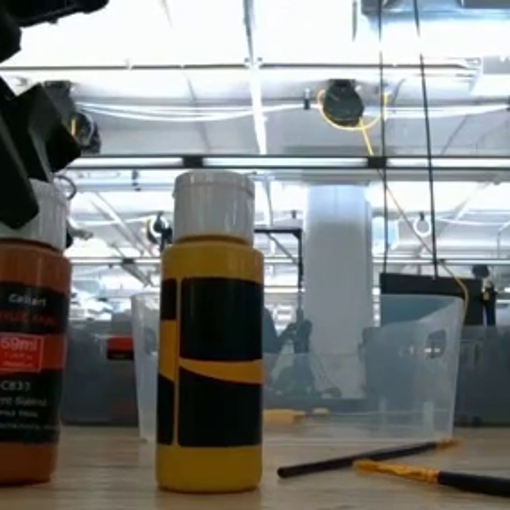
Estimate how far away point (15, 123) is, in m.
0.24
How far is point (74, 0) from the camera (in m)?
0.25
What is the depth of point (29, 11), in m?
0.25
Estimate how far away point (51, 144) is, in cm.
31.3
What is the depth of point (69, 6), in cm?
25.1
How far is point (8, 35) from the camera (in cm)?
25.0
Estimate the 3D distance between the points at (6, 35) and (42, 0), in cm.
2.2
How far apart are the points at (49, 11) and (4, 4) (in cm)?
1.8
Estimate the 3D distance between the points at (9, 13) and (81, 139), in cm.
6.6
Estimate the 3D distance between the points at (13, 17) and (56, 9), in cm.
1.8
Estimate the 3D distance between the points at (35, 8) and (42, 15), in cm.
0.4
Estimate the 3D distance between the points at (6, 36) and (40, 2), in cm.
2.2
